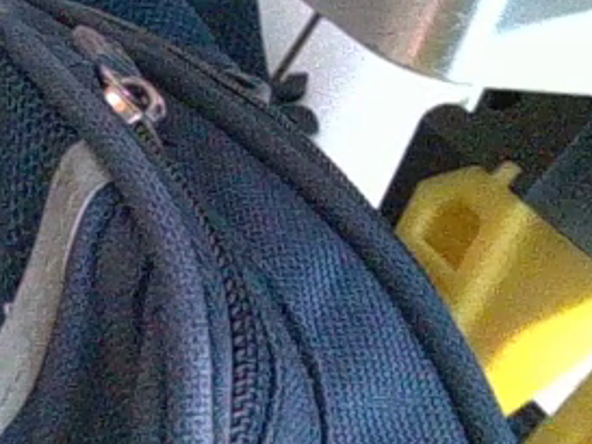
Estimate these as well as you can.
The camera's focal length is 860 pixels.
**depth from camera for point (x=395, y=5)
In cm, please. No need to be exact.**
8 centimetres, roughly.

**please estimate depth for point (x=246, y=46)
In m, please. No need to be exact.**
It's roughly 0.36 metres from the lens.

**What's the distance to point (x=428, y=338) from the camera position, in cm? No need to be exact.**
The depth is 12 centimetres.

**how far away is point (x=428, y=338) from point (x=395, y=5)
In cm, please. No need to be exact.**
roughly 5 centimetres

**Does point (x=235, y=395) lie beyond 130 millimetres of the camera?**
no

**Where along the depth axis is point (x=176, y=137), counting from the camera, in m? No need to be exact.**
It's roughly 0.13 metres from the lens.

